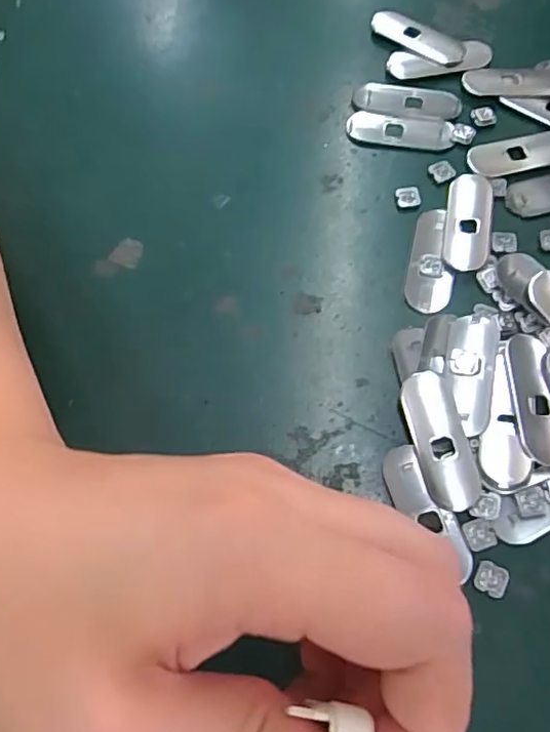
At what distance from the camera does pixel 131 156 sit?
28.1 centimetres

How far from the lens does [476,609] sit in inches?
7.68

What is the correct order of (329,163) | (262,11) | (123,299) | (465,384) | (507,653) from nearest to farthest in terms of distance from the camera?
(507,653) < (465,384) < (123,299) < (329,163) < (262,11)

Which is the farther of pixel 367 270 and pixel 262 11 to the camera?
pixel 262 11

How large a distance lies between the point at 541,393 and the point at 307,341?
0.091 meters

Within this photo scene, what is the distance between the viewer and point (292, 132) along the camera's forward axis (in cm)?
28.0

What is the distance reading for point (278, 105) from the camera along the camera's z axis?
0.947ft

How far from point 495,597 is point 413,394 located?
75 millimetres

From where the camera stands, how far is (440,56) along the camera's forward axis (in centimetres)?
28.6

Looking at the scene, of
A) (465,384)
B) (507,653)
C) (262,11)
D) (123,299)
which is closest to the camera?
(507,653)

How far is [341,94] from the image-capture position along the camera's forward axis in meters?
0.284

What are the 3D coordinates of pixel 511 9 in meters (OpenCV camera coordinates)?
(0.120, -0.182, 0.300)

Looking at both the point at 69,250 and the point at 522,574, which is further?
the point at 69,250

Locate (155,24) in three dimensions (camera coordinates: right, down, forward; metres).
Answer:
(-0.063, -0.181, 0.315)

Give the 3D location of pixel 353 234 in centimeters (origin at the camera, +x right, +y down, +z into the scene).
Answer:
(3.4, -5.8, 25.7)

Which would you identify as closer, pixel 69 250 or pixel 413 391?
pixel 413 391

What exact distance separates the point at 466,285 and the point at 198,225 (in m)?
0.119

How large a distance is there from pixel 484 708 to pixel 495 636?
2.2 centimetres

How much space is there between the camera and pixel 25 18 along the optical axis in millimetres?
314

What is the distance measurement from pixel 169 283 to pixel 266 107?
108 millimetres

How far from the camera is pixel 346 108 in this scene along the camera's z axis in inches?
10.98

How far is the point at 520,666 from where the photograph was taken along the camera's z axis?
0.190 m

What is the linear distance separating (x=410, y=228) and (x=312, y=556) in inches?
7.35
